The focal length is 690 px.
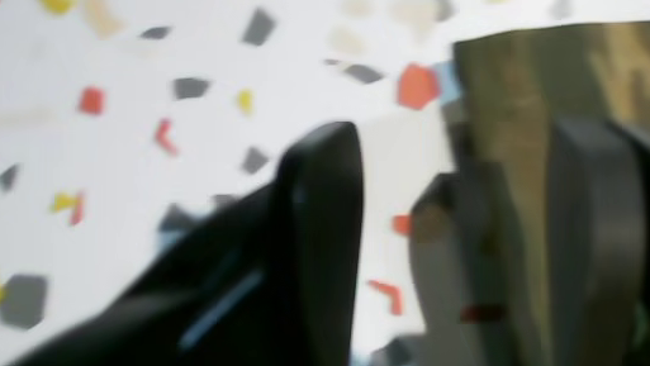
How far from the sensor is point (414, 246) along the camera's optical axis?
17.7 cm

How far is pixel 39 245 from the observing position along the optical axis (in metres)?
0.197

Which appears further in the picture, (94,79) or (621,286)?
(94,79)

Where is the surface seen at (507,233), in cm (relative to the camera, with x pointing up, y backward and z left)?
(-1.3, -16.7, -4.6)

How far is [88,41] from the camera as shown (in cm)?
21.4

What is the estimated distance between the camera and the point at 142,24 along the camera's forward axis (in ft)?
0.700

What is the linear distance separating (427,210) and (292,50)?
0.061m

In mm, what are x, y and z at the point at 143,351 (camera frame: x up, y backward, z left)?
(-17, -72, 17)

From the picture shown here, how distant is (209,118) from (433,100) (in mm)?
61

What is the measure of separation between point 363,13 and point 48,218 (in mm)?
100

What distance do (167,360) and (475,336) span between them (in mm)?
110

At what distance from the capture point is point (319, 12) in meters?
0.205

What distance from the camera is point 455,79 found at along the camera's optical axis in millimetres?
190

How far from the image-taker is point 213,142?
198 millimetres

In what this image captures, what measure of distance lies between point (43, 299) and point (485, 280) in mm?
112

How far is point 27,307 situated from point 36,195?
0.030 m

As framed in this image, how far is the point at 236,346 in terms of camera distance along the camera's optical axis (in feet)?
0.267

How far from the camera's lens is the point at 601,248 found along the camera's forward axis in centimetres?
7.9

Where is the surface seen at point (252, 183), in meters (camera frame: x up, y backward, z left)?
(0.000, -0.192, 0.018)
